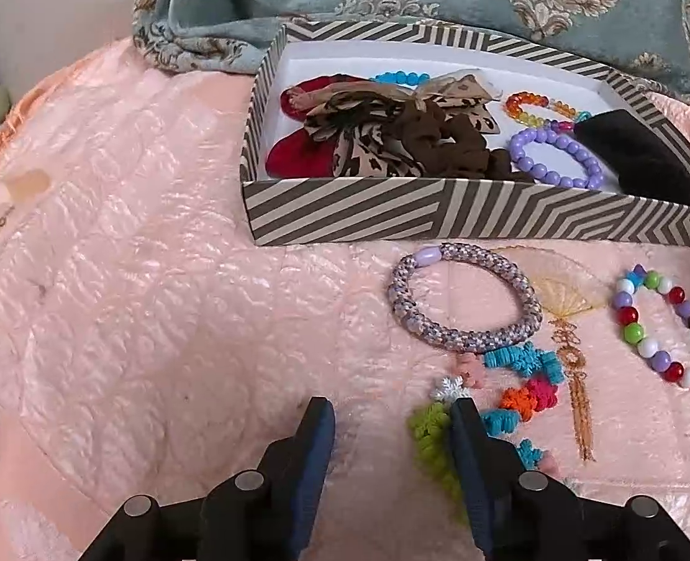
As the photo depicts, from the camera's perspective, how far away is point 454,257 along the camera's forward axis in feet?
0.519

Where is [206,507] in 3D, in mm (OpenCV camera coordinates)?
(-31, 47, 67)

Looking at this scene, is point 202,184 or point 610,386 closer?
point 610,386

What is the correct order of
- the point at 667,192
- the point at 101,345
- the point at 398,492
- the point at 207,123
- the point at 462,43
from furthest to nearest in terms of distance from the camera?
the point at 462,43
the point at 207,123
the point at 667,192
the point at 101,345
the point at 398,492

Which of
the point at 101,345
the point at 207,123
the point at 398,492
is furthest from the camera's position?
the point at 207,123

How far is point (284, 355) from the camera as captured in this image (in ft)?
0.433

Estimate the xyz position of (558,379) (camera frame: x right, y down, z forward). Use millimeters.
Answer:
(78, 36, 121)

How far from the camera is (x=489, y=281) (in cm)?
15.4

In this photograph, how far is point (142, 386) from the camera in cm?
12.1

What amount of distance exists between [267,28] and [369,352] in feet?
1.174

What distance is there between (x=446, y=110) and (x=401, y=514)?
0.218m

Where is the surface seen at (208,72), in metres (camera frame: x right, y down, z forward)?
(-0.127, -0.186, 0.291)

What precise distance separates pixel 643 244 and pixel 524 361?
0.132 metres

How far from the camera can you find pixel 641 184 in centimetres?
18.5

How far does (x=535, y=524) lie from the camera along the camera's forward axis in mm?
55

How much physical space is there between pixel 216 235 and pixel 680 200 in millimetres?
267

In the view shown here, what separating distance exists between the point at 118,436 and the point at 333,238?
117mm

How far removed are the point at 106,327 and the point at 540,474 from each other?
158 mm

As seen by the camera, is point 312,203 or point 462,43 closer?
point 312,203

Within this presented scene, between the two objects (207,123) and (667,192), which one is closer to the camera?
(667,192)

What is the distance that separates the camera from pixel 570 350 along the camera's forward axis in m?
0.132

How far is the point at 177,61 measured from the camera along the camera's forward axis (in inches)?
12.32

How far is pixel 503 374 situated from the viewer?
0.126 metres
